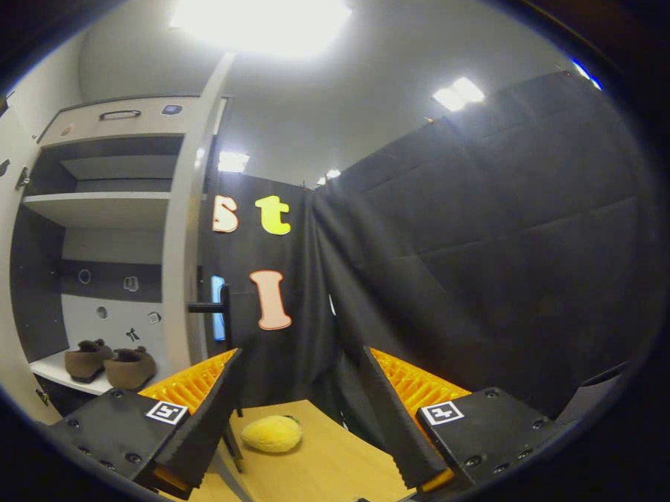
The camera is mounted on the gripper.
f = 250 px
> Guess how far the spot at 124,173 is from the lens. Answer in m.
~0.427 meters
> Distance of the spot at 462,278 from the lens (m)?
~0.684 meters
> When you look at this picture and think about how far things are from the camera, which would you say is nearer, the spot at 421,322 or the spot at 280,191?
The spot at 421,322
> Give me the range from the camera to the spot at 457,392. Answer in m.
~0.082 meters
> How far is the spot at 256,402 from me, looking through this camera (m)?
~0.786 meters
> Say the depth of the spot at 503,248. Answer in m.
~0.587 meters
